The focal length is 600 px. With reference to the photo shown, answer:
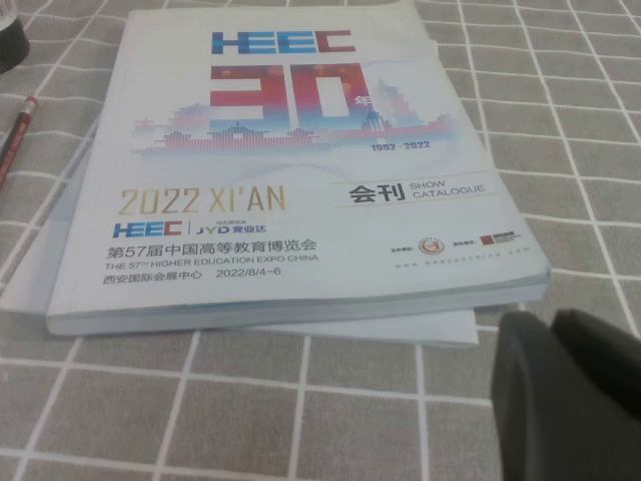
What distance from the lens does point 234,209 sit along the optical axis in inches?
11.61

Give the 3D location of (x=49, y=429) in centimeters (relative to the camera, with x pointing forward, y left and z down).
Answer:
(22.7, 9.8, 6.8)

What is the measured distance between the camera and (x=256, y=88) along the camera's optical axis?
0.372 m

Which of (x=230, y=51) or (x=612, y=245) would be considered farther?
(x=230, y=51)

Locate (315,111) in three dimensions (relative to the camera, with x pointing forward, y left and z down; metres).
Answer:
(0.356, -0.002, -0.080)

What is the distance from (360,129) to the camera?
0.345 metres

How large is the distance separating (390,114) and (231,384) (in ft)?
0.628

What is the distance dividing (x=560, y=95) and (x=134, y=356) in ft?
1.066

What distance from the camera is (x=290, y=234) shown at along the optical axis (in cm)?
28.3

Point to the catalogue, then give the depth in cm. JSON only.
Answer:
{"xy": [299, 150], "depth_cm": 33.0}

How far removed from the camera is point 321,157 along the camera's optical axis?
0.326 metres

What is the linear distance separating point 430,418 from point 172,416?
176 millimetres

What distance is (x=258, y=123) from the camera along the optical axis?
347mm

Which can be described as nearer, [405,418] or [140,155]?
[405,418]

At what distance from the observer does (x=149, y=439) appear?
22.6 centimetres

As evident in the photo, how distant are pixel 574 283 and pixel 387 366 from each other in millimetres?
107

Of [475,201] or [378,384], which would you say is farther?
[475,201]

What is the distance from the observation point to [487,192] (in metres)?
0.304
